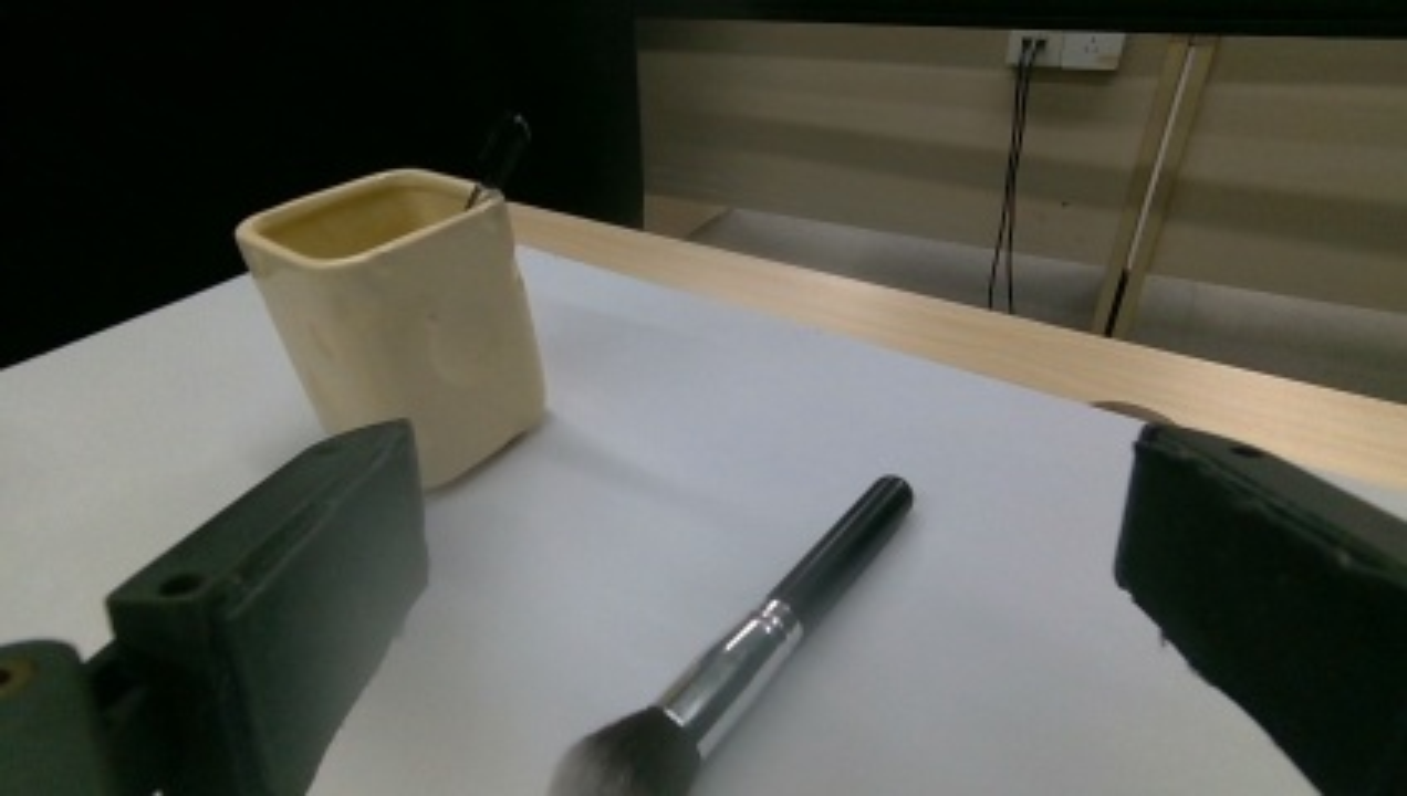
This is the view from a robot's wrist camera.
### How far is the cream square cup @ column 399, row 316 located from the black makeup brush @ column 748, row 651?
Close to 16.4 centimetres.

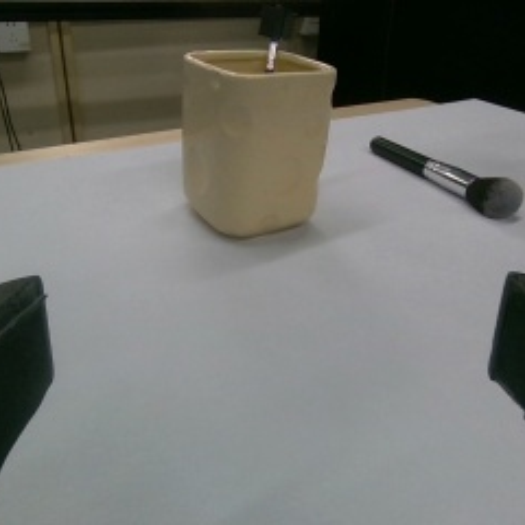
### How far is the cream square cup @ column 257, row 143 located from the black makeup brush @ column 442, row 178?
Close to 21.0 centimetres.

